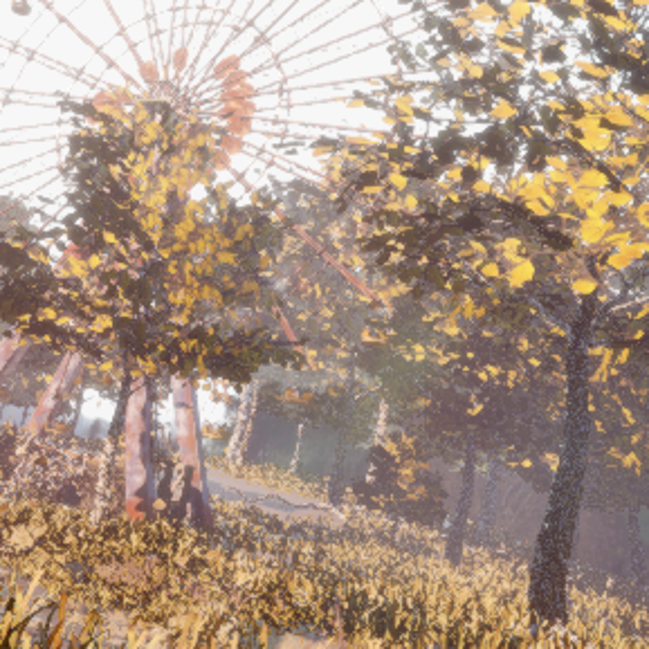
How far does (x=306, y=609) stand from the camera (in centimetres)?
1887

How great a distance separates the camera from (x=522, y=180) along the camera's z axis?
27.5 metres

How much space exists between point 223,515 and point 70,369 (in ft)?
53.5

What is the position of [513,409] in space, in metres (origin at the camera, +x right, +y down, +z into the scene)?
(12.38, 5.42, 53.43)

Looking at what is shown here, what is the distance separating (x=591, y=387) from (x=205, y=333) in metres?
34.2

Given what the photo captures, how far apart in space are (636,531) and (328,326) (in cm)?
3983

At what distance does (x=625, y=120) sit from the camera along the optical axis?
20.8 metres

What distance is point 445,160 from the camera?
2534 cm

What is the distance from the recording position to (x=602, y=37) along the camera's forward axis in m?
20.5

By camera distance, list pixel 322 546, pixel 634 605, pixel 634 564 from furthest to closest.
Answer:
pixel 634 564, pixel 634 605, pixel 322 546

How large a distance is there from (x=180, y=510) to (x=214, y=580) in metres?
22.7

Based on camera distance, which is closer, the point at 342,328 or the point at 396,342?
the point at 396,342

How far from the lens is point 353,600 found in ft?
59.6

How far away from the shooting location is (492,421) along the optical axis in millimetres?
57316

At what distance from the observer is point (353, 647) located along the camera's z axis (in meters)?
17.0

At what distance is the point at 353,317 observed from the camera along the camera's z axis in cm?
6735

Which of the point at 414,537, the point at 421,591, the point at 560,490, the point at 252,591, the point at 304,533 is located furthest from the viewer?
the point at 414,537

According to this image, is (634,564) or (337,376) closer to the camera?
(337,376)

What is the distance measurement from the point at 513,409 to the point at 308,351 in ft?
83.2

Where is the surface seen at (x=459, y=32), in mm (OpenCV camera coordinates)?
(5919, -13266, 32301)

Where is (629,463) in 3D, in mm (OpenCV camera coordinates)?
(19952, 8863, 54414)

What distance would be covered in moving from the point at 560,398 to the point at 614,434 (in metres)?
4.39

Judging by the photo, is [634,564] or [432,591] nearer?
[432,591]
